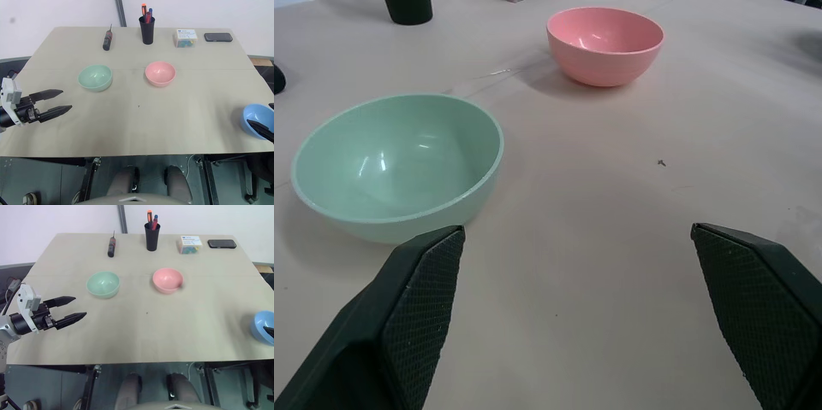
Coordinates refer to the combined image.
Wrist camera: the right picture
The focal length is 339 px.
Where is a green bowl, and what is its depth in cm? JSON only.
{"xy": [398, 167], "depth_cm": 28.0}
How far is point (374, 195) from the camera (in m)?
0.26
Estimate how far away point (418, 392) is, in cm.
6.8
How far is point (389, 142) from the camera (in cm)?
28.2
